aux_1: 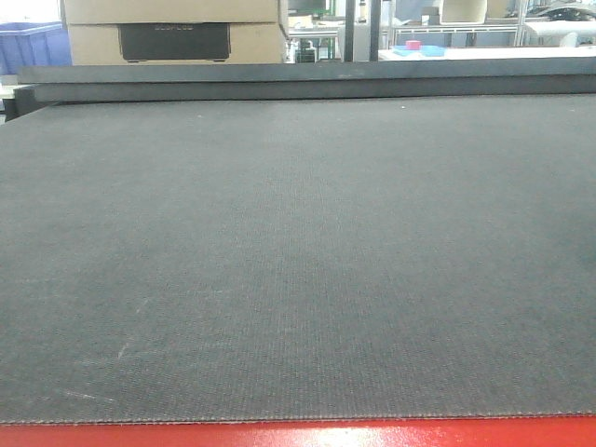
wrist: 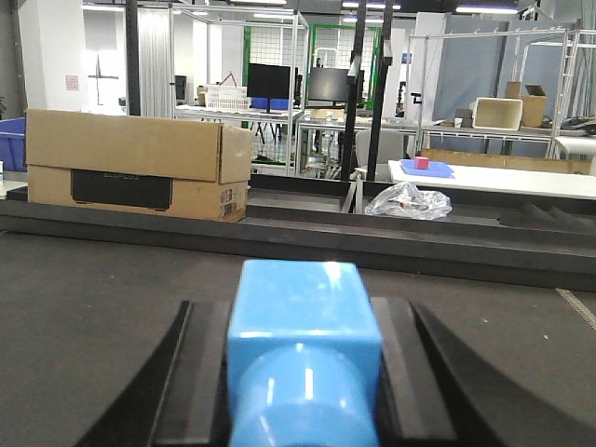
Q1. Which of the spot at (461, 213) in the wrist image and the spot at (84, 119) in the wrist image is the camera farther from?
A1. The spot at (461, 213) in the wrist image.

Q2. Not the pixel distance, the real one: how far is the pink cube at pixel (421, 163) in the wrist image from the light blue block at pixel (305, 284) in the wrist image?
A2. About 2.122 m.

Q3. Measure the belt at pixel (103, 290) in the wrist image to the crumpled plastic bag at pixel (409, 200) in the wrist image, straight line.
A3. About 1.070 m.

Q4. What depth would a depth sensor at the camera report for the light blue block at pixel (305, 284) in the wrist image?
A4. About 0.105 m.

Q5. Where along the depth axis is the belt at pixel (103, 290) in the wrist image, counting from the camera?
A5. About 0.828 m.

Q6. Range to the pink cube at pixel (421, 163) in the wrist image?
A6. About 2.136 m.

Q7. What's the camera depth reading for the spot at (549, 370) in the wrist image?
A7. About 0.660 m.

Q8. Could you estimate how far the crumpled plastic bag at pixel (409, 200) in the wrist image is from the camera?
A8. About 1.591 m.

